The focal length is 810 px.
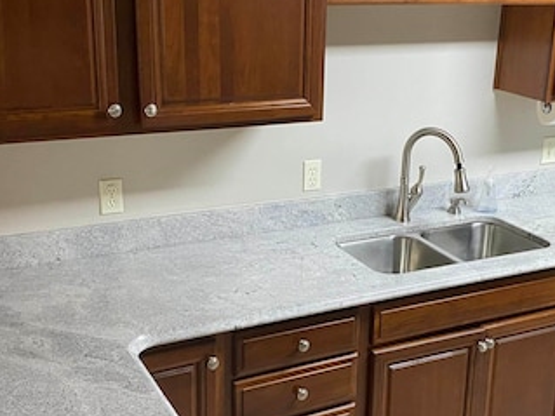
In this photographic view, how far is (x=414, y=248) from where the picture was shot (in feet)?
9.03

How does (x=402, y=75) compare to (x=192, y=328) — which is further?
(x=402, y=75)

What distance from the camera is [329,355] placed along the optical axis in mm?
2290

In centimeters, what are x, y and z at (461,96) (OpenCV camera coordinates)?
(66, -40, 287)

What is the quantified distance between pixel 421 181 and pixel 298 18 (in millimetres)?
898

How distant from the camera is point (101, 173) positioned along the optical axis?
244 centimetres

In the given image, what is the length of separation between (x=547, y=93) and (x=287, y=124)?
90 centimetres

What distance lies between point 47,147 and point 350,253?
100cm

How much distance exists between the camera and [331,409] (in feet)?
7.70

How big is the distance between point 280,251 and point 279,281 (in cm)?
23

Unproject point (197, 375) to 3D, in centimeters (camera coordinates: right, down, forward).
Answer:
(-20, 43, 212)

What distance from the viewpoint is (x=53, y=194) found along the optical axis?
2.40 meters

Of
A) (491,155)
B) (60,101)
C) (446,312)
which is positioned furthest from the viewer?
(491,155)

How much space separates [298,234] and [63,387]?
1.07 meters

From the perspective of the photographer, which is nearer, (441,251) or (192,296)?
(192,296)

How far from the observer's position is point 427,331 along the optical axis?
2.40m

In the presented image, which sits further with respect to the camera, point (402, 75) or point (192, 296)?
point (402, 75)

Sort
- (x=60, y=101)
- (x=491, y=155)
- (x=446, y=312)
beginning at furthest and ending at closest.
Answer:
1. (x=491, y=155)
2. (x=446, y=312)
3. (x=60, y=101)

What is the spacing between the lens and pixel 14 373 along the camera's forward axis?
6.08 feet

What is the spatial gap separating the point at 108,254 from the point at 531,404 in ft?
4.83

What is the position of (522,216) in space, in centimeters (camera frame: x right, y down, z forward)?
(89, 3, 289)

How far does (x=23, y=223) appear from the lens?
2392mm

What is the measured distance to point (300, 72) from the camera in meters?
2.22
